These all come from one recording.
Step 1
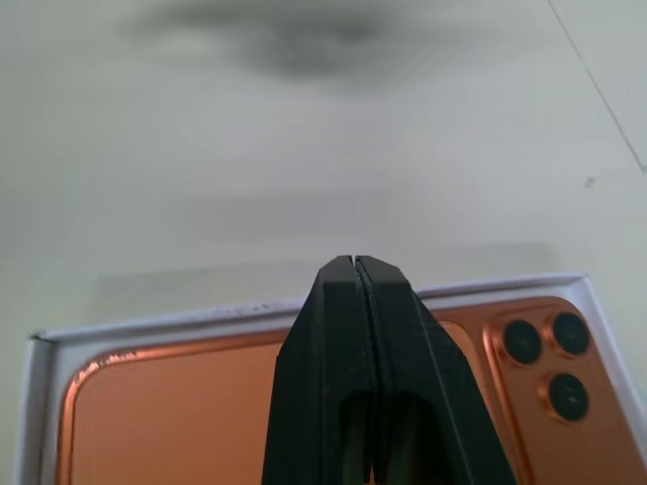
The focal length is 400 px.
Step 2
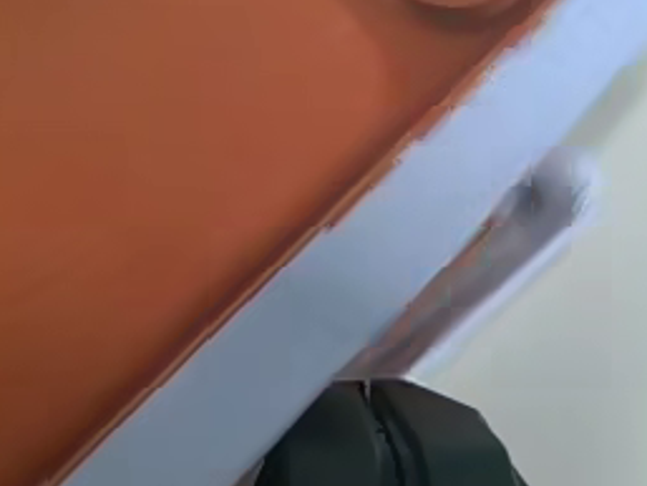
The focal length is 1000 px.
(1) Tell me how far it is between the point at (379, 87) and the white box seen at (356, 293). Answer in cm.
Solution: 2.7 cm
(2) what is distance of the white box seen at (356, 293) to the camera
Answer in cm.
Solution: 8.6 cm
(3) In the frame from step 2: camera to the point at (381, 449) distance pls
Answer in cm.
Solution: 7.9 cm
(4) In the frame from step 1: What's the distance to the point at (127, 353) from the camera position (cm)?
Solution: 11.2 cm
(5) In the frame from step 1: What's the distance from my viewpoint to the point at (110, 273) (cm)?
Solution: 13.5 cm
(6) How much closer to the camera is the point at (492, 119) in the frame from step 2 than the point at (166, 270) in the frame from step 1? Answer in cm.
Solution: 4.1 cm
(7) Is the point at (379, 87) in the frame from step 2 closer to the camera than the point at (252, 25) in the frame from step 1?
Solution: yes
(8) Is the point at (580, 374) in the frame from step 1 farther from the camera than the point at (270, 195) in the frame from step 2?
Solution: yes
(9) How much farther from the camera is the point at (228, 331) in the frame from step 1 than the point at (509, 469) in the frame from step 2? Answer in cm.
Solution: 4.7 cm
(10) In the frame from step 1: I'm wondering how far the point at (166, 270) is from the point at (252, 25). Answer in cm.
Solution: 12.7 cm
